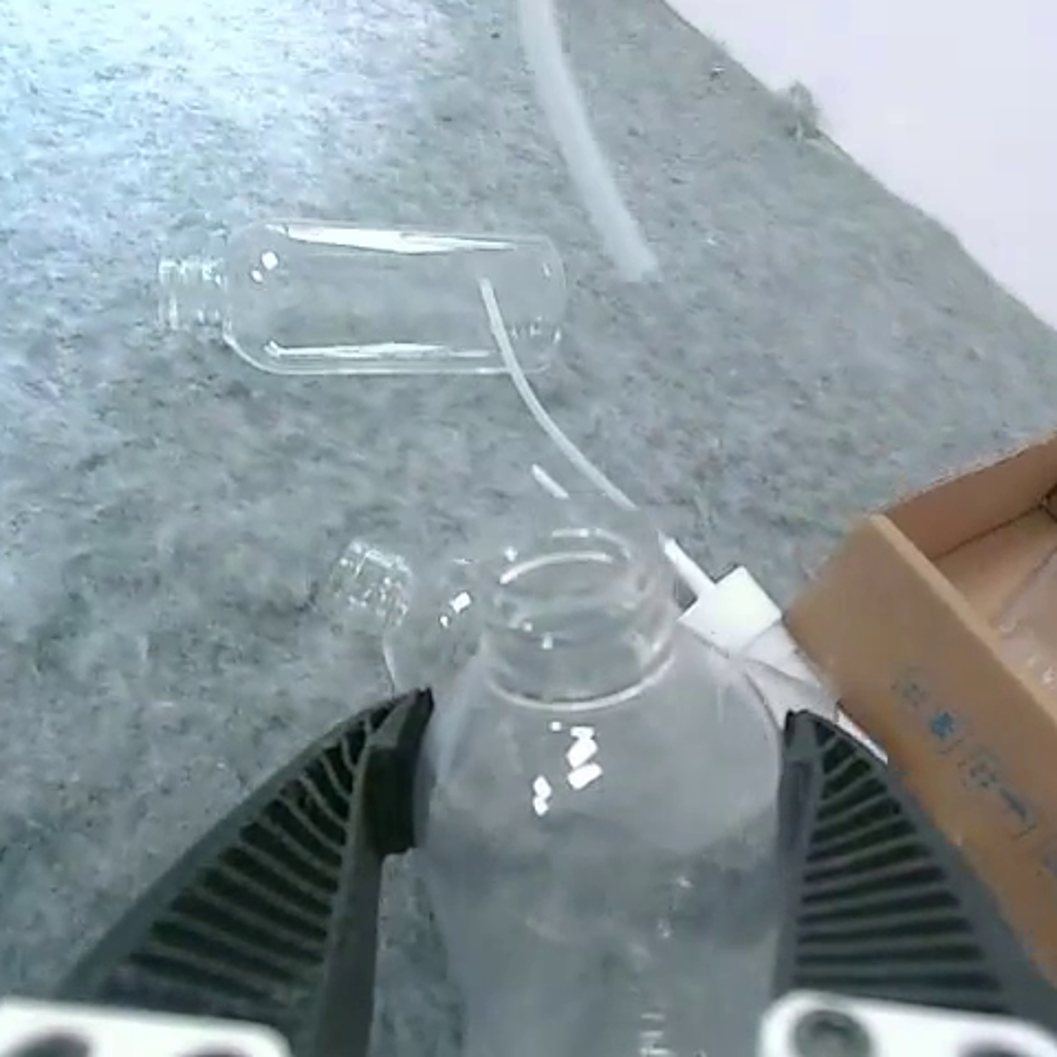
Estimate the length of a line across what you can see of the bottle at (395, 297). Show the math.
Actual size ≈ 13.3 cm
Edge pixels: (159, 297), (564, 297)
Size in the image = 564 - 159 = 405 px
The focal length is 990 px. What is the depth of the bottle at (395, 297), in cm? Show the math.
Depth = focal length * actual size / size in the image = 990 * 13.3 / 405 = 32.5 cm
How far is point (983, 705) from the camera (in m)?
0.22
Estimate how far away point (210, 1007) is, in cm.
7.7
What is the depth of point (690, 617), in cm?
25.5
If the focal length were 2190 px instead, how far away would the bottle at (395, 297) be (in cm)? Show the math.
Depth = focal length * actual size / size in the image = 2190 * 13.3 / 405 = 71.9 cm
